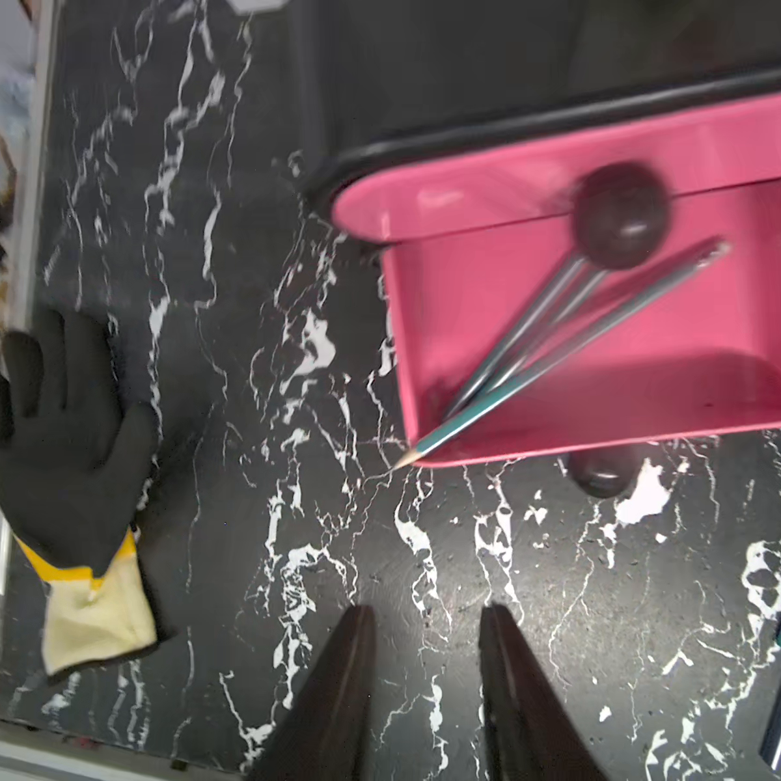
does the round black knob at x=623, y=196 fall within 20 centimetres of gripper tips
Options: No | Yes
Yes
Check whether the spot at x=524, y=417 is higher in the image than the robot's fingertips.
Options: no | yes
yes
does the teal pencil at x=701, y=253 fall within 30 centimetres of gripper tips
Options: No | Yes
Yes
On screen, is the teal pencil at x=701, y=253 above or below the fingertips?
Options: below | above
above
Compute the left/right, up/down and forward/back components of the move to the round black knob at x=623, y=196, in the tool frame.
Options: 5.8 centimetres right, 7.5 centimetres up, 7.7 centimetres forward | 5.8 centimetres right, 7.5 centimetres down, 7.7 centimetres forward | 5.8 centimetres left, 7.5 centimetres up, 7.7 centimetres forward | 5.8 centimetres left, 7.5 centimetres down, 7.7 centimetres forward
5.8 centimetres right, 7.5 centimetres up, 7.7 centimetres forward
